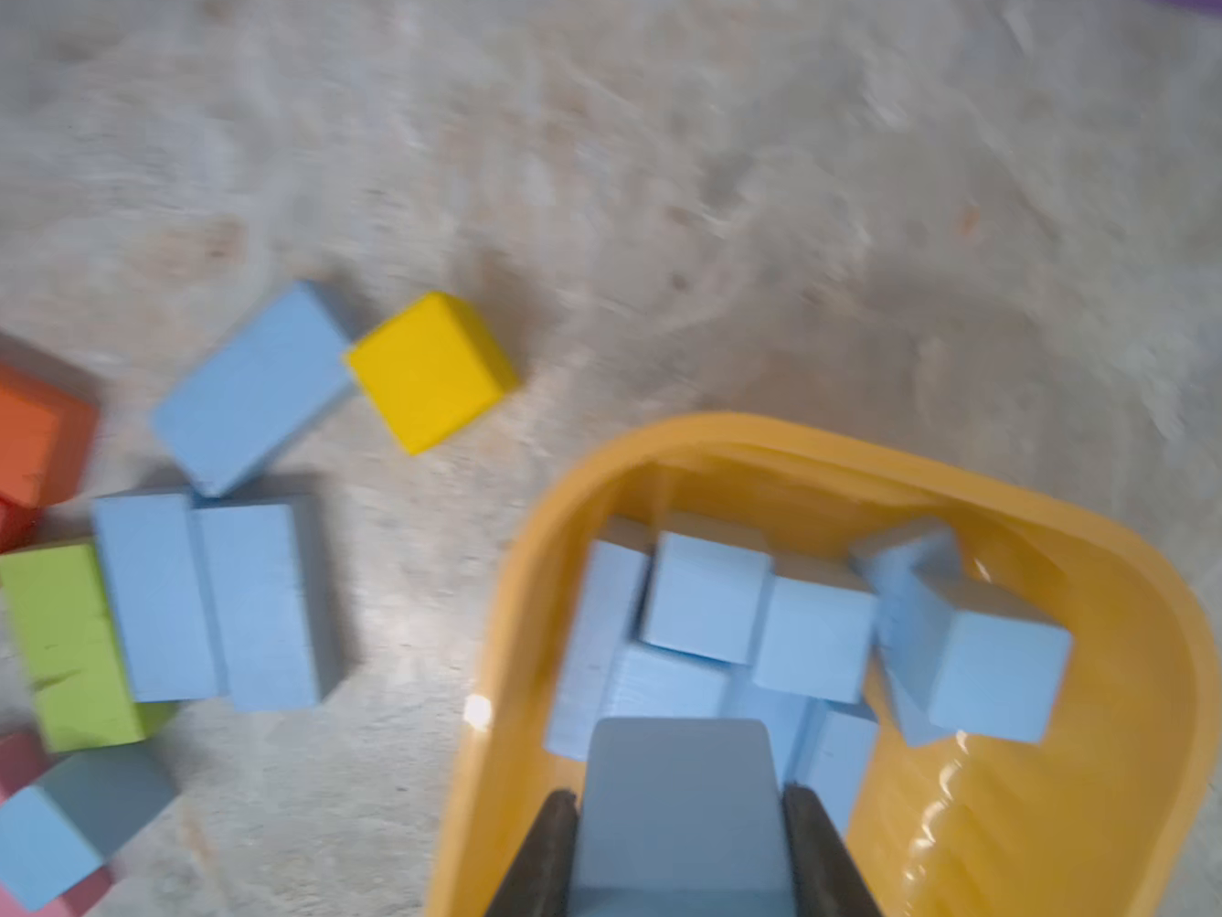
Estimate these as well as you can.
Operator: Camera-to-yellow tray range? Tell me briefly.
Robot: Close to 18.2cm.
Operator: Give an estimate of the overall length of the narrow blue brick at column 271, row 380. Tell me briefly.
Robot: Maybe 6.3cm.
